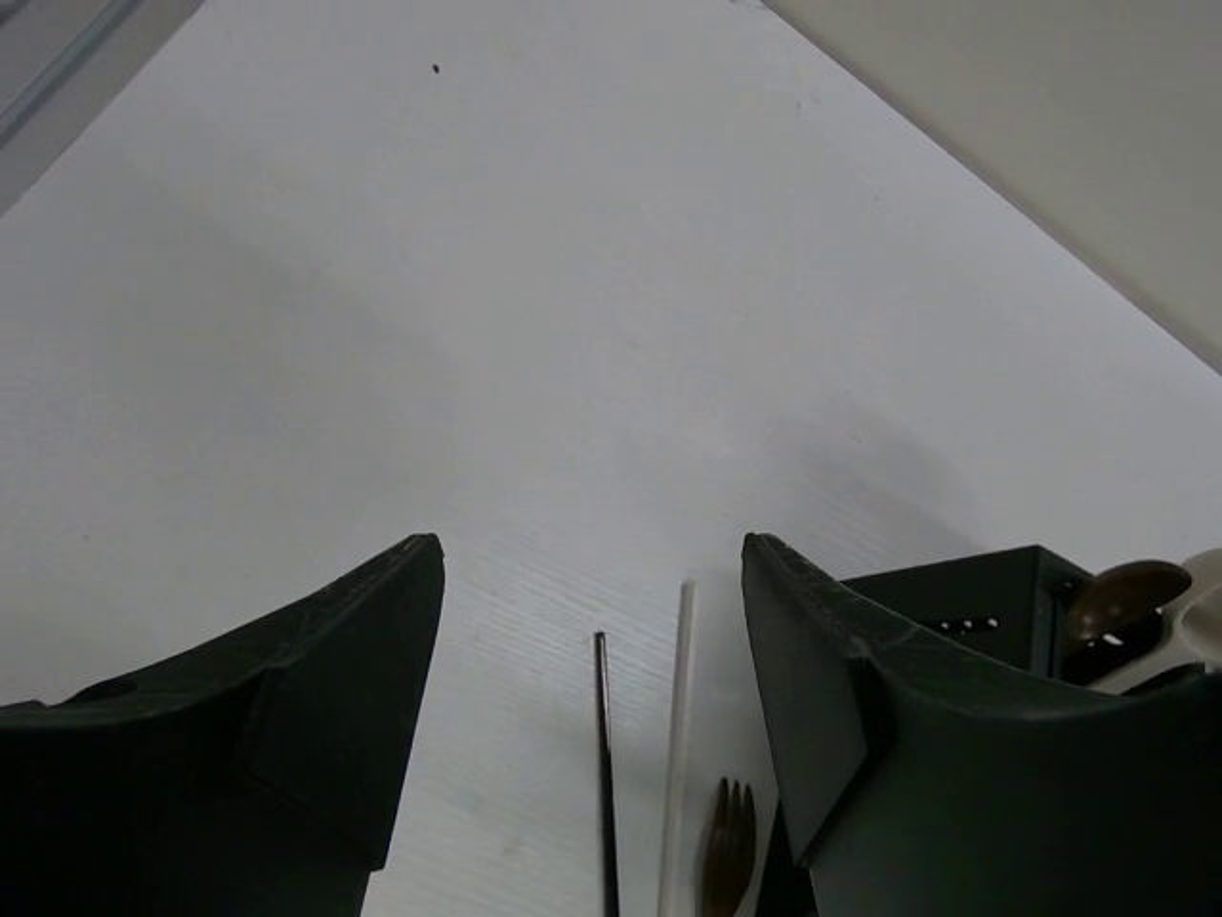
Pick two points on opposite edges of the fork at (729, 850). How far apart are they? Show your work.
Real size ~ 2.3 cm
Opposite edges: (708, 847), (755, 855)
Apparent size = sqrt((755 - 708)**2 + (855 - 847)**2) = 48 px
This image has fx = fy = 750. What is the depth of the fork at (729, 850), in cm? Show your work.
Depth = focal length * real size / apparent size = 750 * 2.3 / 48 = 35.9 cm
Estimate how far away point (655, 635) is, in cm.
35.2
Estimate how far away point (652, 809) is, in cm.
33.0
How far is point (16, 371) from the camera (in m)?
0.269
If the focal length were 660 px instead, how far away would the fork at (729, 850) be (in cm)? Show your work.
Depth = focal length * real size / apparent size = 660 * 2.3 / 48 = 31.6 cm
